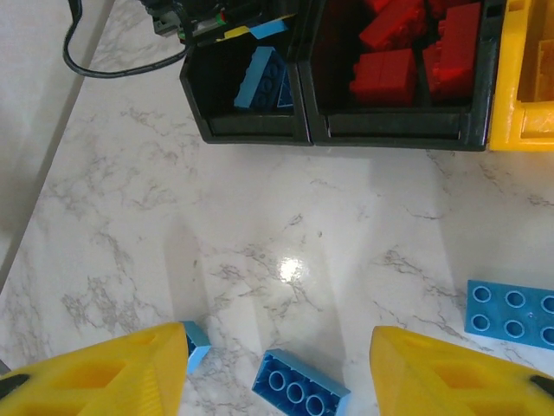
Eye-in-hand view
**Question:** Panning a tight window horizontally from the small blue brick @ (508,312) toward the studs-up brick @ (399,25): is that a pan to the right or left?
**Answer:** left

**Question:** For the small blue brick @ (508,312) to have a larger x coordinate than the studs-up brick @ (399,25), which way must the x-axis increase across the image: left or right?
**Answer:** right

**Question:** With y growing downward, would a filter keeping objects whose y is smaller than the y of the studs-up brick @ (399,25) keep the small blue brick @ (508,312)?
**Answer:** no

